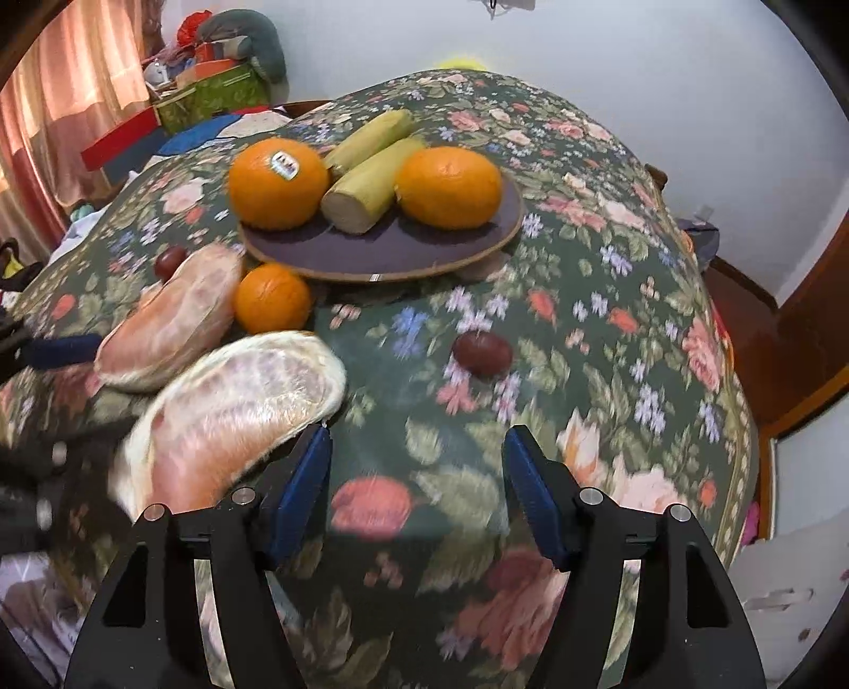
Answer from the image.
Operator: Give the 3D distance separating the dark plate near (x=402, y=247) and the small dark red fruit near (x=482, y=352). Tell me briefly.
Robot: Around 85 millimetres, point to point.
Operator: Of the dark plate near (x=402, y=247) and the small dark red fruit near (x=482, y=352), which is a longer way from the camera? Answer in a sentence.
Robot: The dark plate is the farther one.
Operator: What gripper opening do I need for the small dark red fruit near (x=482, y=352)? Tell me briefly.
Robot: Around 26 millimetres across.
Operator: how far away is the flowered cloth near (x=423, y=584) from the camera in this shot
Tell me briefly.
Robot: 92 millimetres.
